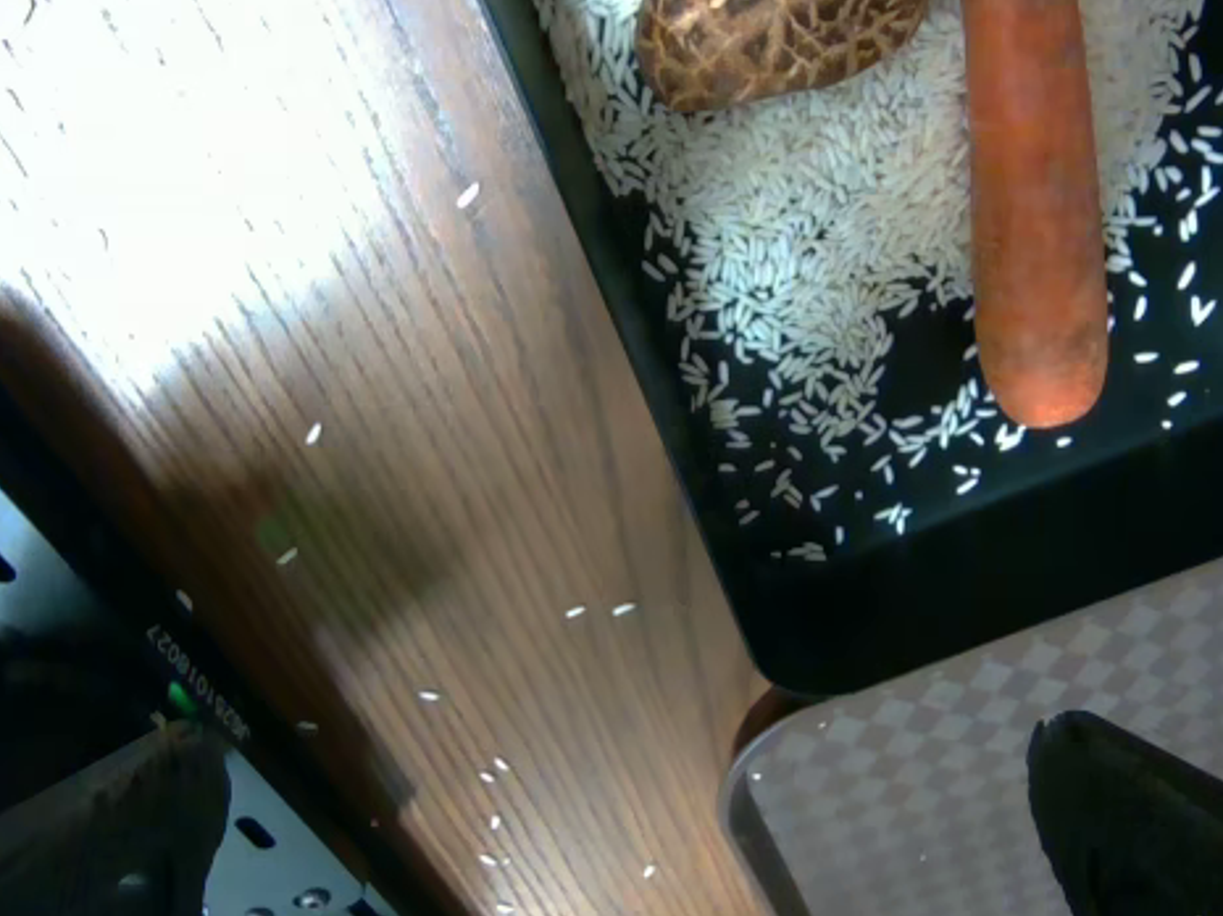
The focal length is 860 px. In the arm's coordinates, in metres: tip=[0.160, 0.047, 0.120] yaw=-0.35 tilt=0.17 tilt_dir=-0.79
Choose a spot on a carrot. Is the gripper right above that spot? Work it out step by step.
Carrot: at (1040, 304)
Where the gripper would land: (544, 325)
Error right in the image ≈ 0.108 m
Error up in the image ≈ 0.013 m
Image right, in the arm's axes = (cos(yaw), sin(yaw)) = (cos(-0.35), sin(-0.35)) = (0.939, -0.343)
Image up, in the arm's axes = (-sin(yaw), cos(yaw)) = (0.343, 0.939)
Move = error right × image right + error up × image up = 0.108 × (0.939, -0.343) + 0.013 × (0.343, 0.939) = (0.106, -0.025) m
Goal = tip + move = (0.160, 0.047) + (0.106, -0.025) = (0.266, 0.022) m
Distance to move = √(0.106² + (-0.025)²) = 0.109 m
Lined up (within 0.02 m)? 0.109 ≥ 0.02, so no
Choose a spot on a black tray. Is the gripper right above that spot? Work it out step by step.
Black tray: at (1105, 511)
Where the gripper would land: (544, 325)
Error right in the image ≈ 0.157 m
Error up in the image ≈ -0.058 m
Image right, in the arm's axes = (cos(yaw), sin(yaw)) = (cos(-0.35), sin(-0.35)) = (0.939, -0.343)
Image up, in the arm's axes = (-sin(yaw), cos(yaw)) = (0.343, 0.939)
Move = error right × image right + error up × image up = 0.157 × (0.939, -0.343) + (-0.058) × (0.343, 0.939) = (0.128, -0.108) m
Goal = tip + move = (0.160, 0.047) + (0.128, -0.108) = (0.288, -0.061) m
Distance to move = √(0.128² + (-0.108)²) = 0.167 m
Lined up (within 0.02 m)? 0.167 ≥ 0.02, so no
